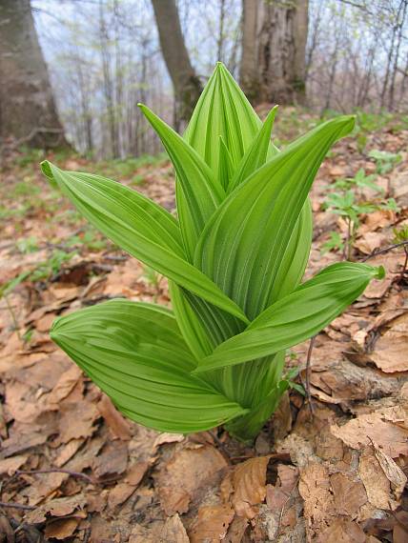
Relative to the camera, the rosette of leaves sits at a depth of 14 inches.
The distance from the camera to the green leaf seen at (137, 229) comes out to 13 inches.
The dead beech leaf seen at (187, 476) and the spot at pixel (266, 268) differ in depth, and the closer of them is the spot at pixel (266, 268).
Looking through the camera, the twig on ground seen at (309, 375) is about 16 inches away.
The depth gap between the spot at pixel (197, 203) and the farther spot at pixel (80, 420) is 7 inches.
